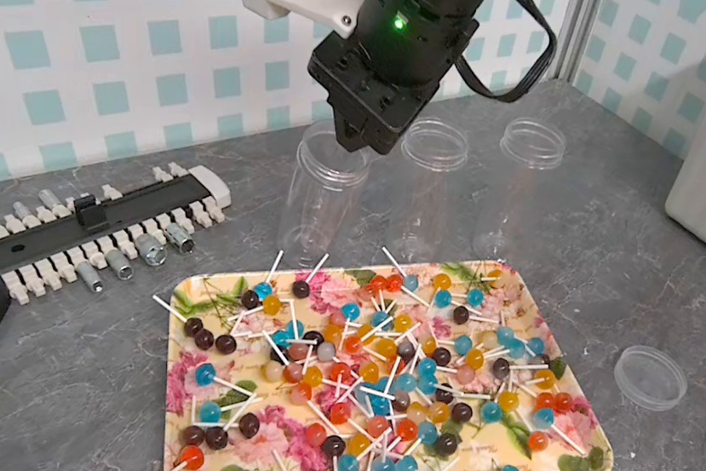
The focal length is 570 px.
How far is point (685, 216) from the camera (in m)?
0.63
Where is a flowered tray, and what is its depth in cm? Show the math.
Position in the image: (559, 457)
Endpoints: (165, 416), (571, 372)
Size in the image = √((571 − 165)² + (416 − 372)²) = 408 px
Real size ≈ 29.9 cm
Depth = focal length × real size / size in the image = 570 × 29.9 / 408 = 41.8 cm
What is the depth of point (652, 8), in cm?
79.0
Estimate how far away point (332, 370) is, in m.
0.42
